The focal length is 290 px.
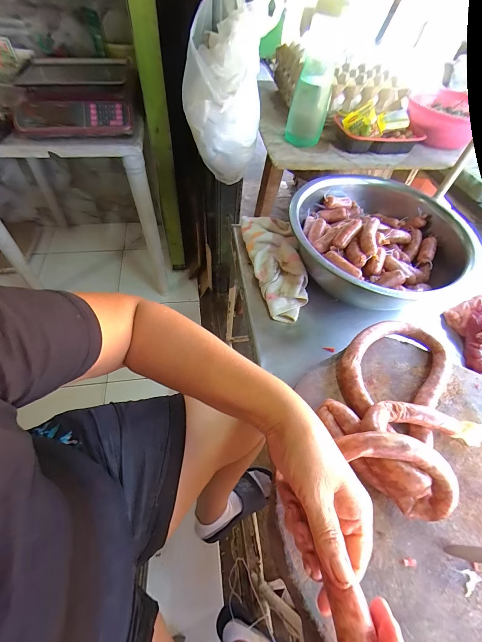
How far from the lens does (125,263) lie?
153.0cm

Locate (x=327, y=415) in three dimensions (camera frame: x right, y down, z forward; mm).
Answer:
(106, 116, 351)

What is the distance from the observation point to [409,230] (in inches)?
26.50

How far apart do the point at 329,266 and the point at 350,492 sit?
0.380 metres

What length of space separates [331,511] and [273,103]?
103.1cm

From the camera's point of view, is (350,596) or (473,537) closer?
(350,596)

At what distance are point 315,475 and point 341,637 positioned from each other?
9.3cm

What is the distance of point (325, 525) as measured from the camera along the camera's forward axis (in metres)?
0.206

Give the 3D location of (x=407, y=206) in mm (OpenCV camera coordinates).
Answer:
(424, -291, 732)

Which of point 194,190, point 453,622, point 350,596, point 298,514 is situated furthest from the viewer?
point 194,190

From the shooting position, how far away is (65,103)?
31.45 inches

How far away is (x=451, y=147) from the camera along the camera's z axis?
0.782 m

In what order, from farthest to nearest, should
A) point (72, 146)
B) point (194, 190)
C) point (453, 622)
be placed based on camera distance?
point (194, 190) → point (72, 146) → point (453, 622)

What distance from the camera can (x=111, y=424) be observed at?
451mm

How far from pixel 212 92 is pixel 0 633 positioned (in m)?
0.824

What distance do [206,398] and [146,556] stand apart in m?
0.317

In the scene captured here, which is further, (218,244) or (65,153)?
(218,244)

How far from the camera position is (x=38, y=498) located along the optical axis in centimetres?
21.2

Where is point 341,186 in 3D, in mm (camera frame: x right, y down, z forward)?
(241, -321, 687)

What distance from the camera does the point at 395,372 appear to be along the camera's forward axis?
42.5 centimetres

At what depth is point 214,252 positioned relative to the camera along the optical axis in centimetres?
124.2

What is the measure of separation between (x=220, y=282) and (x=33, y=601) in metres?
1.243

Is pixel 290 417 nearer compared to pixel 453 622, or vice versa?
pixel 290 417
